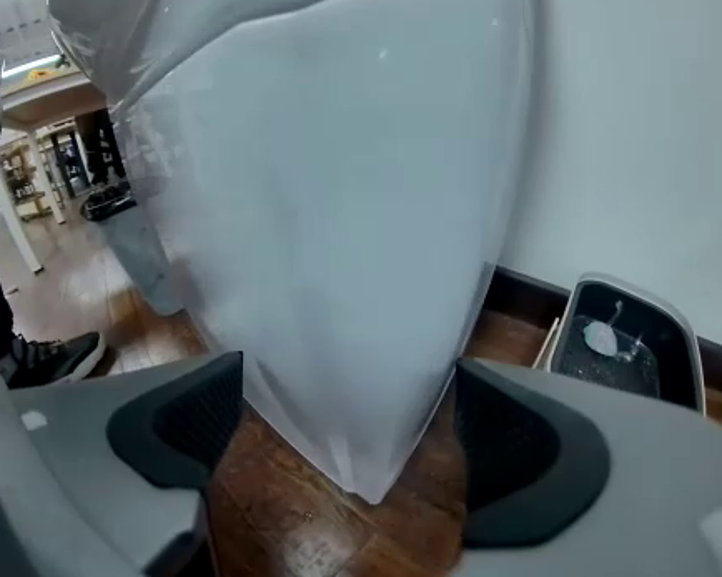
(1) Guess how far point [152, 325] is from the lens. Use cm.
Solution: Approx. 45.5 cm.
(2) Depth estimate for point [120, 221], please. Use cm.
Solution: Approx. 34.6 cm.
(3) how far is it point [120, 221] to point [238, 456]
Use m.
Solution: Approx. 0.449 m.
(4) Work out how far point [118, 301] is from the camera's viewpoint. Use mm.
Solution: Approx. 513 mm.
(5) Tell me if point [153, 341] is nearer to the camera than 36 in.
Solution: Yes.
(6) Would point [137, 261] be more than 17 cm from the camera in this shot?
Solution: Yes.
